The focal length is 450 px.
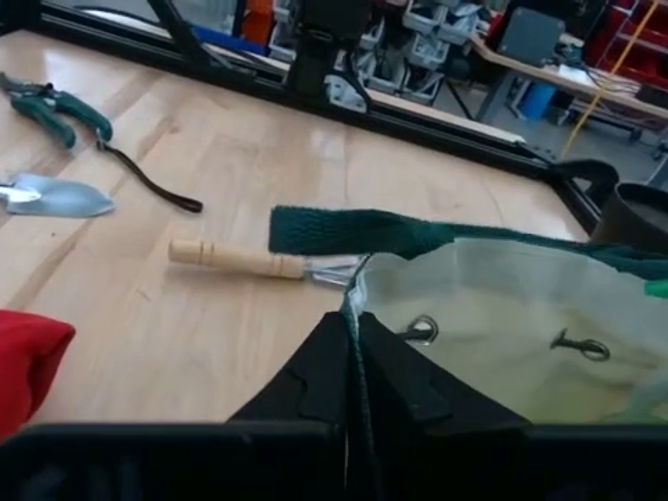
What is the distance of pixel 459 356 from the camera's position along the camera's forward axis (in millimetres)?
157

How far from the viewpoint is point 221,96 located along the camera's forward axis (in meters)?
0.547

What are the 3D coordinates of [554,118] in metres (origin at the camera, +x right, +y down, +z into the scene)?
(1.836, -1.099, 3.908)

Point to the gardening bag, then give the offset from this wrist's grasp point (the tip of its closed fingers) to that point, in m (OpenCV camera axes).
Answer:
(507, 334), offset (0.058, 0.010, 0.052)

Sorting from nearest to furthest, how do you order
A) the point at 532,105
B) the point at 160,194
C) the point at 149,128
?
1. the point at 160,194
2. the point at 149,128
3. the point at 532,105

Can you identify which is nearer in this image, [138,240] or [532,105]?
[138,240]

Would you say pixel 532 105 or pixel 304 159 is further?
pixel 532 105

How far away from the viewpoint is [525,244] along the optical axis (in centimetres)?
16.2

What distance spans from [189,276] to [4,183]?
14.9 centimetres

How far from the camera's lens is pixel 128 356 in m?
0.234

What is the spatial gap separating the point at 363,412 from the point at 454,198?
460 mm

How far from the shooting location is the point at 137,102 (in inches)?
18.34

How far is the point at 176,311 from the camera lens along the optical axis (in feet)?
0.880

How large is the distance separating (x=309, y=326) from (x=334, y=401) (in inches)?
9.19

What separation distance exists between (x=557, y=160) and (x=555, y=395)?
1.875 feet

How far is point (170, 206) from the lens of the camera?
1.137ft

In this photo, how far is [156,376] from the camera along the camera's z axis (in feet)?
0.756

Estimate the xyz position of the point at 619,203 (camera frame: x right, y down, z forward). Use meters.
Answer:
(0.228, -0.037, 0.378)
